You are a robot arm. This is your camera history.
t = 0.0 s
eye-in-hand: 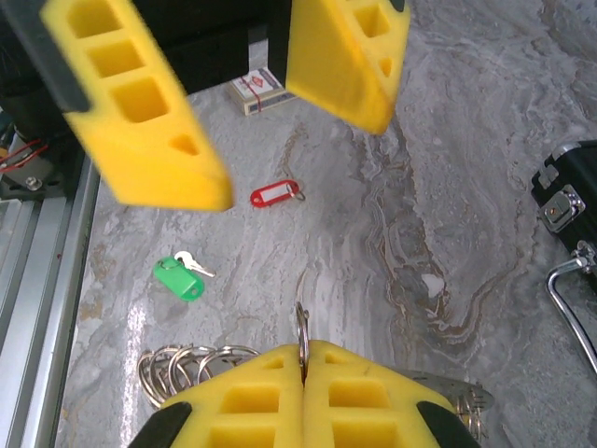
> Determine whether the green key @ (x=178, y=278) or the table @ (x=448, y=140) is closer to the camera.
The green key
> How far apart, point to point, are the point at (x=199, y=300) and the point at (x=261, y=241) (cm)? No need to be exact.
Roughly 7 cm
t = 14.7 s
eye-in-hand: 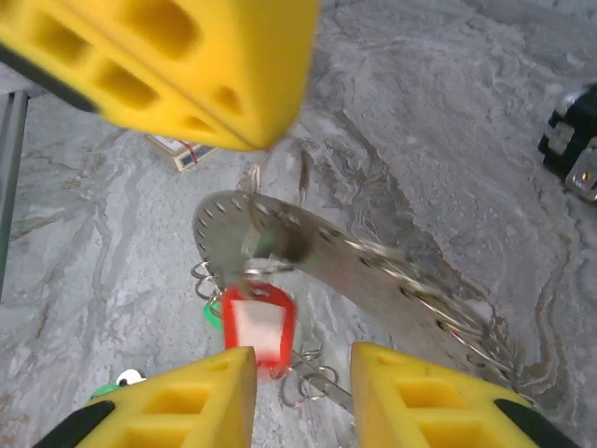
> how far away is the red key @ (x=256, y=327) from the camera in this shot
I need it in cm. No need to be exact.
Roughly 12 cm
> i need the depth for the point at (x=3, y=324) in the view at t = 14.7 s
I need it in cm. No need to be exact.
Roughly 26 cm
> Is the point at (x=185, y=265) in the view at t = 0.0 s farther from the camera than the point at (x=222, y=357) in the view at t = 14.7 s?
Yes
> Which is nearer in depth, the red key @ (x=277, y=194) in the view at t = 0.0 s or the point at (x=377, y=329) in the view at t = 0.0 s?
The point at (x=377, y=329) in the view at t = 0.0 s
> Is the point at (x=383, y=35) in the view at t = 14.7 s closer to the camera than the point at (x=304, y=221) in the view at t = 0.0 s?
No
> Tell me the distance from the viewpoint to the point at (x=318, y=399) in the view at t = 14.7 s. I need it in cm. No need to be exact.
Roughly 20 cm
